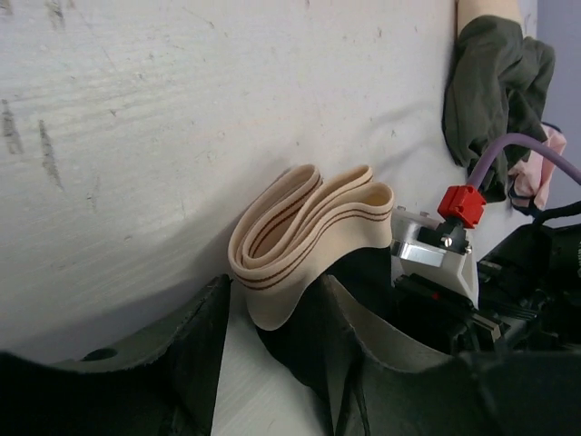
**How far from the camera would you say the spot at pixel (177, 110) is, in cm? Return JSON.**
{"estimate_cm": 13.2}

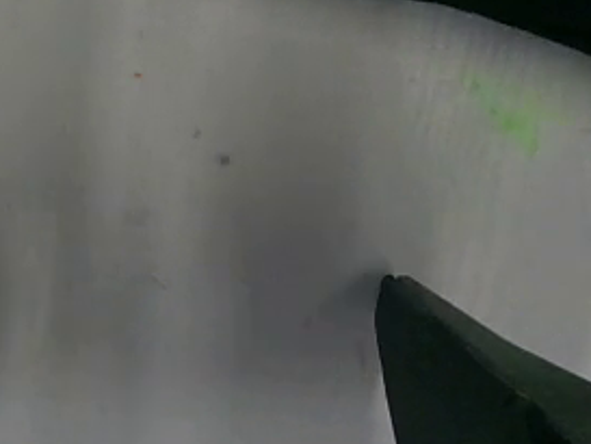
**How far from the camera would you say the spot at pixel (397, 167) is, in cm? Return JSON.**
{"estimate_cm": 15.1}

